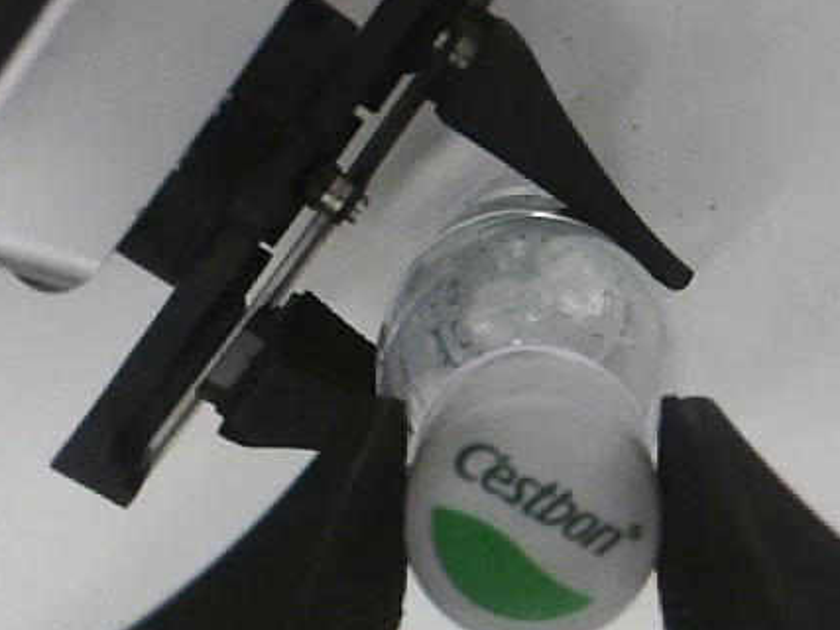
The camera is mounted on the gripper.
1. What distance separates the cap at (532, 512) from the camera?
about 112 mm
